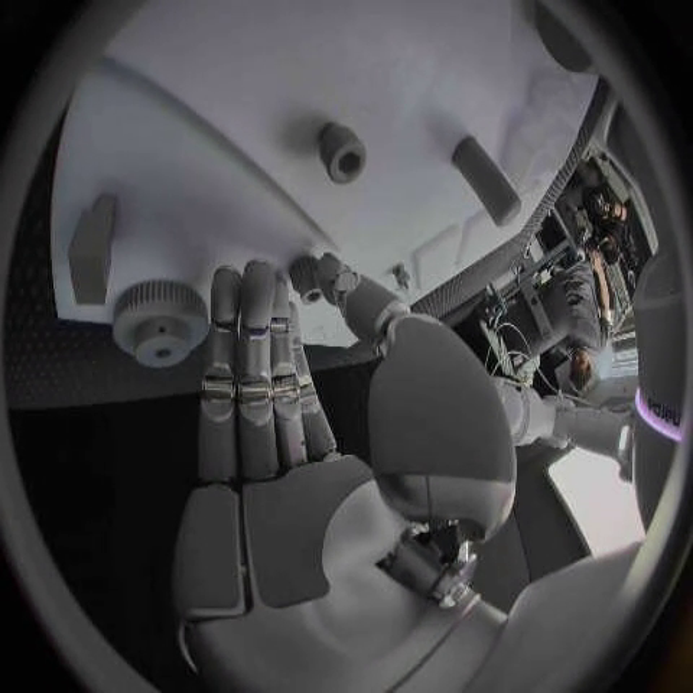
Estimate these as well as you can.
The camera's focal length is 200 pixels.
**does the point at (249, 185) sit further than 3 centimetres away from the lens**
yes

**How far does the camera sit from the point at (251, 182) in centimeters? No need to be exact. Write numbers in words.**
six centimetres

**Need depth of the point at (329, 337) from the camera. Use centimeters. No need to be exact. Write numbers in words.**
twenty-eight centimetres

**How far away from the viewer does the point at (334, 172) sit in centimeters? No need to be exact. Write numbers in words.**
five centimetres

